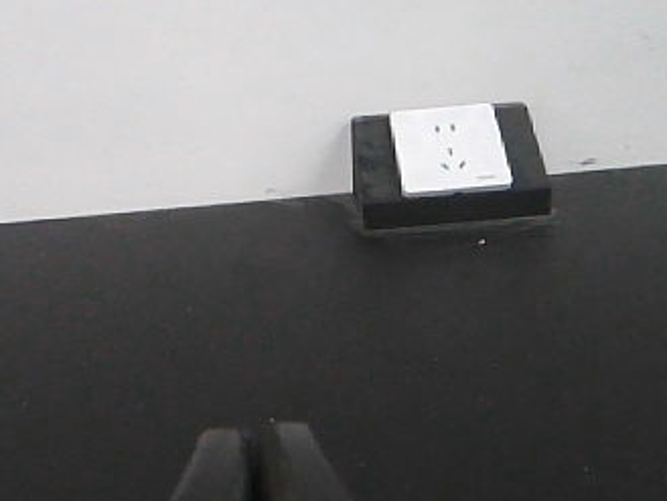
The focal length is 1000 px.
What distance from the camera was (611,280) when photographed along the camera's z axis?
0.68 m

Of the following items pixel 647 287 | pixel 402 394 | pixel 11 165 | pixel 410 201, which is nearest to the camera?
pixel 402 394

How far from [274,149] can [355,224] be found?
10.5 centimetres

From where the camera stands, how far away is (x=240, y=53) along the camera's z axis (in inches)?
31.79

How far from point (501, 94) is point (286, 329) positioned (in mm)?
321

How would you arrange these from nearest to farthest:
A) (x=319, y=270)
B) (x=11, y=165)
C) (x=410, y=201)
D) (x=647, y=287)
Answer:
1. (x=647, y=287)
2. (x=319, y=270)
3. (x=410, y=201)
4. (x=11, y=165)

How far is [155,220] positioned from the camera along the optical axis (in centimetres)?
82.8

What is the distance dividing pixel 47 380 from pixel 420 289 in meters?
0.26

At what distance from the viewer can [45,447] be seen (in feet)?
1.74

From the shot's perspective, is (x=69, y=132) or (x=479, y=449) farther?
(x=69, y=132)

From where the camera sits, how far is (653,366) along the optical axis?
57.7 cm

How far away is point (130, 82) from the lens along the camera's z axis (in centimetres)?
80.7

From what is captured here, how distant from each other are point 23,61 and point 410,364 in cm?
42.0

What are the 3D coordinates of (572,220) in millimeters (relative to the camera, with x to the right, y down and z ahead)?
(182, -24, 780)

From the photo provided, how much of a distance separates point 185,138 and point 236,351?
0.900 feet

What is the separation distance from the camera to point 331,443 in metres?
0.52

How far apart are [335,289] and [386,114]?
197mm

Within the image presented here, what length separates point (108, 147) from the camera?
32.54 inches

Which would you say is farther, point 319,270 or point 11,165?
point 11,165

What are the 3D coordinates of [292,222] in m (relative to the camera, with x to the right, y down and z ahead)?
(-0.032, -0.023, 0.806)

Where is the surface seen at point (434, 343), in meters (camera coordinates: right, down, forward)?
(0.061, 0.056, 0.612)

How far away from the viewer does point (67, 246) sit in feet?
2.58

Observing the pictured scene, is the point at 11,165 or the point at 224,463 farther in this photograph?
the point at 11,165
